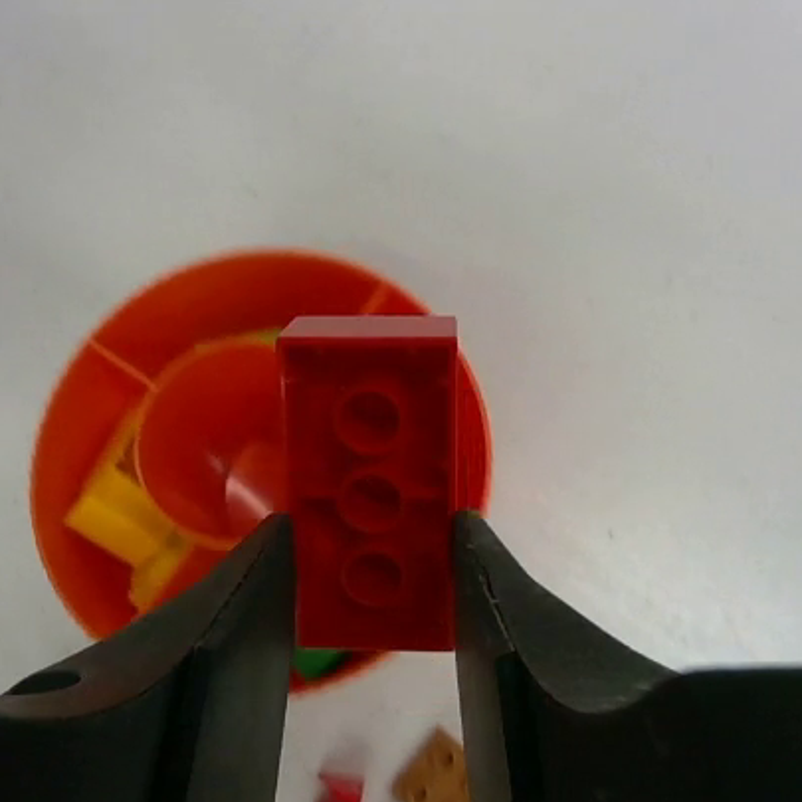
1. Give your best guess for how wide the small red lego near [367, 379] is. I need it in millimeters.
About 30 mm
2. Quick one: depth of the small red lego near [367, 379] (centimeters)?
About 13.5 cm
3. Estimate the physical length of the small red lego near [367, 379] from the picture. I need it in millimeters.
About 63 mm
